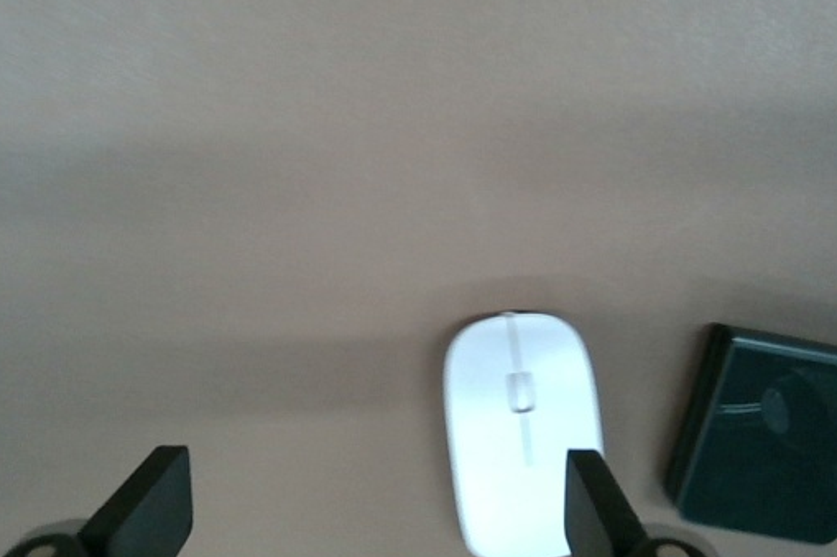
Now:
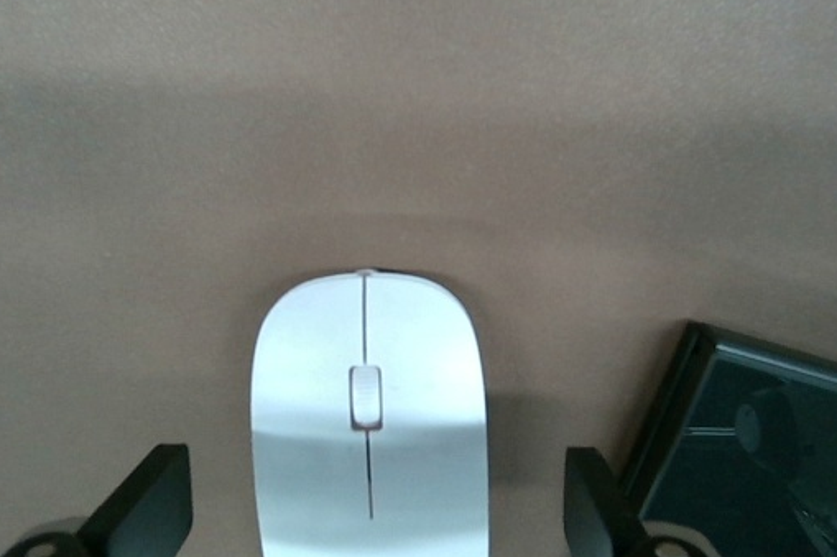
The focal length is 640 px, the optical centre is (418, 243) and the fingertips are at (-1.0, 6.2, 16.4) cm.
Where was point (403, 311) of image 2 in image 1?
[538, 337]
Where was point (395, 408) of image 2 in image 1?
[538, 397]
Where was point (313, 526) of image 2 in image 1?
[493, 476]
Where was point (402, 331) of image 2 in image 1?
[539, 349]
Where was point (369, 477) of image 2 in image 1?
[526, 441]
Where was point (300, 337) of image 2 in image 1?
[472, 359]
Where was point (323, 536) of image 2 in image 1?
[500, 482]
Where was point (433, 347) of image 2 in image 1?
[559, 358]
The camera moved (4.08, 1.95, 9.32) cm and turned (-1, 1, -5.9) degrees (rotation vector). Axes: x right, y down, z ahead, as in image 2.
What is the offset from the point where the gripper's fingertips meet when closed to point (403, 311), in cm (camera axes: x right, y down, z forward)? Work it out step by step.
Match in image 1: (538, 337)
Lens distortion: small
With the camera's turn undone = (538, 337) rotated by (1, -1, 5.9) degrees = (517, 337)
Parallax in x = 517 - 403 = 114 px
Pixels from centre = 517 - 418 = 99 px
Depth = (focal length · move right - pixels from centre · move ahead) / parallax = (640 · 4.08 - 99 · 9.32) / 114 = (2611.2 - 922.68) / 114 = 1688.52 / 114 = 14.8 cm
Right of the camera = (x - centre x) · depth / focal length = (403 - 418) · 14.8 / 640 = -0.3 cm
Down from the camera = (y - centre y) · depth / focal length = (311 - 243) · 14.8 / 640 = 1.6 cm
From the fingertips = (right, down, depth) - fingertips = (-0.3, 1.6, 14.8) - (-1.0, 6.2, 16.4) = (0.7, -4.6, -1.6) cm
Between the fingers? no
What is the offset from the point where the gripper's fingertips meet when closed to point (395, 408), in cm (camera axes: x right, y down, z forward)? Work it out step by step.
Match in image 1: (538, 397)
Lens distortion: small
With the camera's turn undone = (538, 397) rotated by (1, -1, 5.9) degrees = (510, 396)
Parallax in x = 510 - 395 = 115 px
Pixels from centre = 510 - 418 = 92 px
Depth = (focal length · move right - pixels from centre · move ahead) / parallax = (640 · 4.08 - 92 · 9.32) / 115 = (2611.2 - 857.44) / 115 = 1753.76 / 115 = 15.3 cm
Right of the camera = (x - centre x) · depth / focal length = (395 - 418) · 15.3 / 640 = -0.5 cm
Down from the camera = (y - centre y) · depth / focal length = (408 - 243) · 15.3 / 640 = 3.9 cm
From the fingertips = (right, down, depth) - fingertips = (-0.5, 3.9, 15.3) - (-1.0, 6.2, 16.4) = (0.5, -2.3, -1.1) cm
Between the fingers? no
